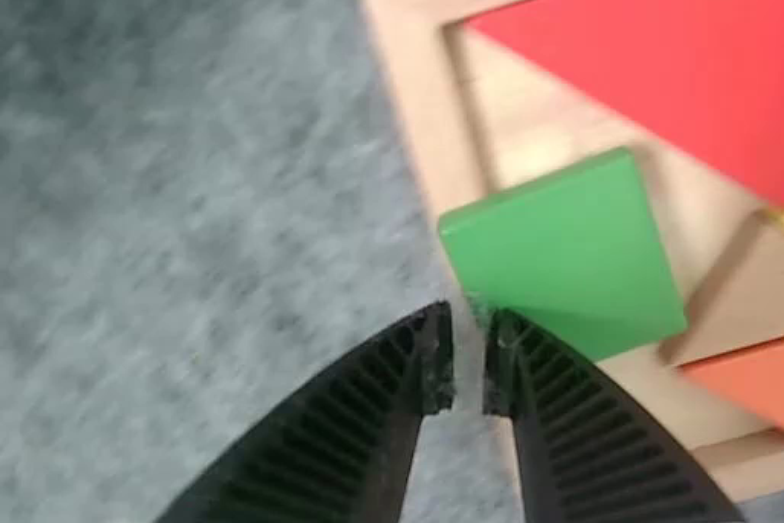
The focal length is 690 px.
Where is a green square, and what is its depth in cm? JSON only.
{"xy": [560, 249], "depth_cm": 12.5}
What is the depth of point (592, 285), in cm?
12.8
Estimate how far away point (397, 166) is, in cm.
13.1
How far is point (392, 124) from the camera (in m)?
0.128
